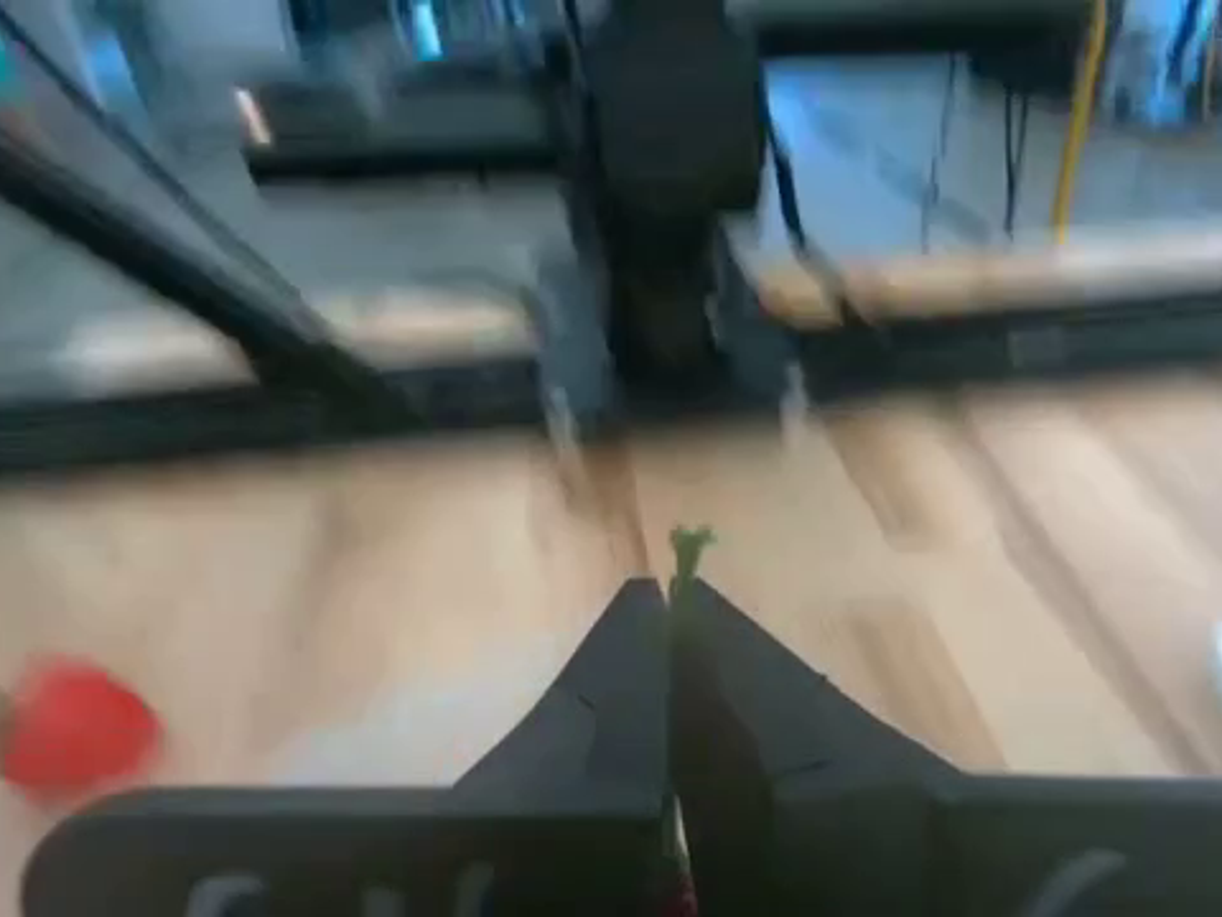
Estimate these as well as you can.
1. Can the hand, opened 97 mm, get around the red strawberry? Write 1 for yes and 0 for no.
1
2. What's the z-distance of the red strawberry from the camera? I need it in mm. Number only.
244
